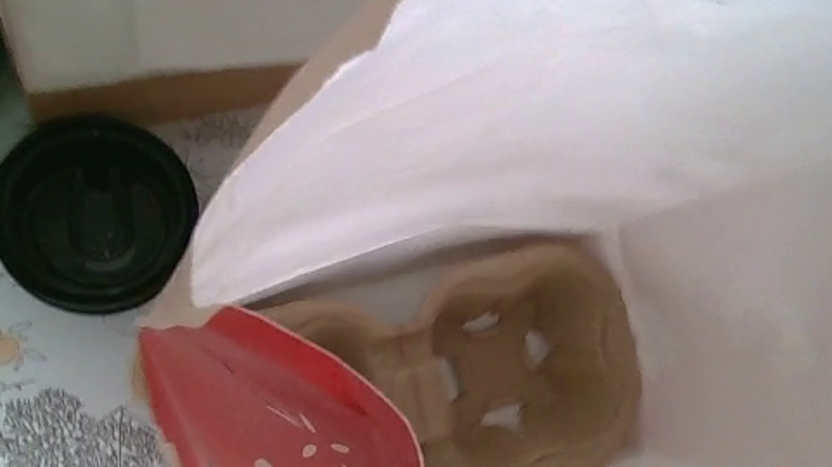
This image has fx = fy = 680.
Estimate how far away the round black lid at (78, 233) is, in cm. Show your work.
Real size: about 9.1 cm
Opposite edges: (45, 301), (133, 125)
Size in pixels = sqrt((133 - 45)^2 + (301 - 125)^2) = 197 px
Distance = focal length * real size / size in pixels = 680 * 9.1 / 197 = 31.4 cm
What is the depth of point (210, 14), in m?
0.314
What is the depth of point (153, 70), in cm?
30.0
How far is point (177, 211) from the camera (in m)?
0.321
